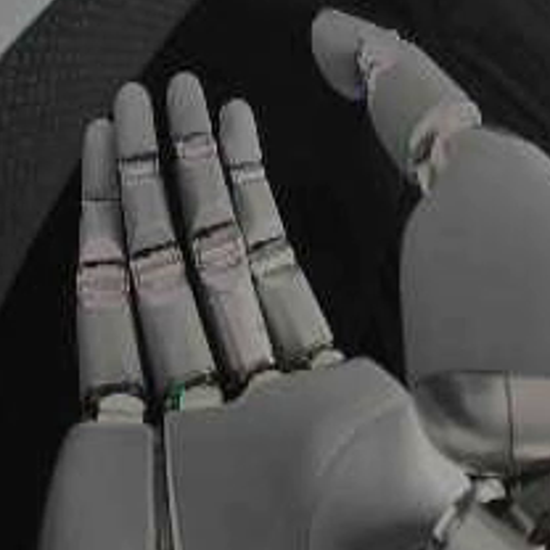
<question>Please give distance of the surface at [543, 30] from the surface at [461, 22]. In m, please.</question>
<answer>0.508</answer>
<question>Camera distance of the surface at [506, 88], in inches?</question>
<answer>35.8</answer>
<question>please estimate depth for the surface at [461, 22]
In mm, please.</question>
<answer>910</answer>
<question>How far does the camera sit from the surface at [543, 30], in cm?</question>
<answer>101.0</answer>
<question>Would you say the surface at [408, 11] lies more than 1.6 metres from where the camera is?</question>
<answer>No.</answer>
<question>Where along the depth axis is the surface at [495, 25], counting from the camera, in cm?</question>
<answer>94.6</answer>
